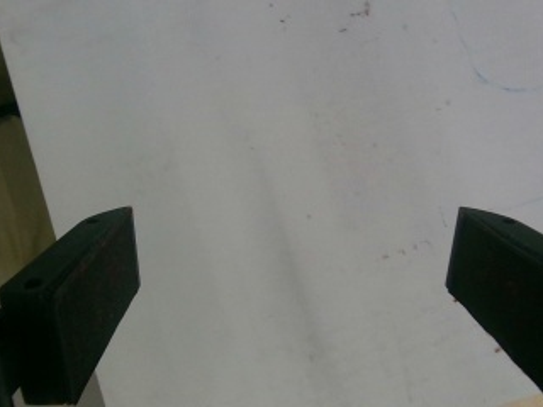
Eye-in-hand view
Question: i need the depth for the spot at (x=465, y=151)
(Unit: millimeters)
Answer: approx. 251 millimeters

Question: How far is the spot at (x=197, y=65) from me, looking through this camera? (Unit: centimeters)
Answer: approx. 24.6 centimeters

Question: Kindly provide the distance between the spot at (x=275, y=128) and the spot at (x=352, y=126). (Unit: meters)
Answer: approx. 0.051 meters

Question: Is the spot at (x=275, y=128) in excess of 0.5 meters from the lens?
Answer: no

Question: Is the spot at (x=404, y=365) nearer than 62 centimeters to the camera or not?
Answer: yes

